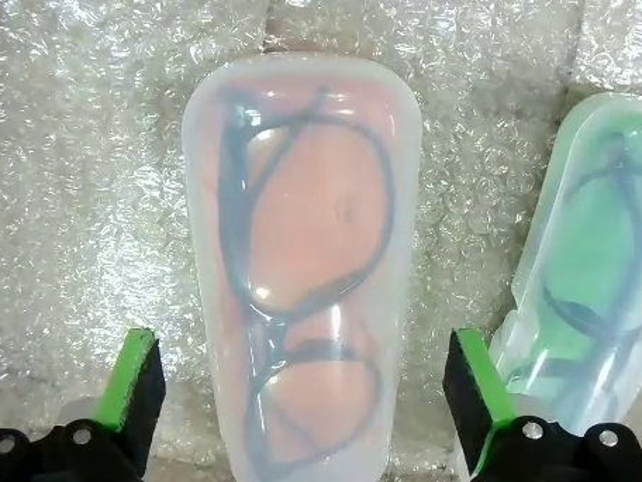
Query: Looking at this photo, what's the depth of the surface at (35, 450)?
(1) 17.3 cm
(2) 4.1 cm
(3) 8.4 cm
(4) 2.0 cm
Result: (3) 8.4 cm
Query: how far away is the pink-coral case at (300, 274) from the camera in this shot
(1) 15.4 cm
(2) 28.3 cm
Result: (1) 15.4 cm
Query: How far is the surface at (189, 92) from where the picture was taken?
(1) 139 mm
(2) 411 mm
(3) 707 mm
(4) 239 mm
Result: (1) 139 mm
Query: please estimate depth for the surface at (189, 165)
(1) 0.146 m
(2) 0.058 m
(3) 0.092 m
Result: (1) 0.146 m
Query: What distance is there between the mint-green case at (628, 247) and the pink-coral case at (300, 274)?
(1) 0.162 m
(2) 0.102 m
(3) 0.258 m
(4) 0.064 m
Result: (2) 0.102 m
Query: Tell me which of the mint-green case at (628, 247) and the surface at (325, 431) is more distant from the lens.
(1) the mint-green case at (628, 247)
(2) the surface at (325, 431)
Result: (2) the surface at (325, 431)
